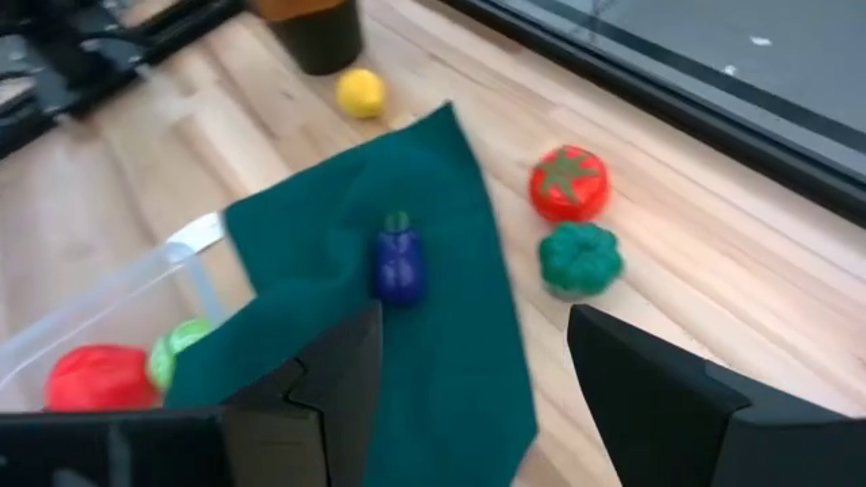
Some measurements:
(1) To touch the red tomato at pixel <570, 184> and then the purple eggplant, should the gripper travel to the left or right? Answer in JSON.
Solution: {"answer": "left"}
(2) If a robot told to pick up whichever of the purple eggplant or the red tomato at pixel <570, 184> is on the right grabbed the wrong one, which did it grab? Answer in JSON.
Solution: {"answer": "the purple eggplant"}
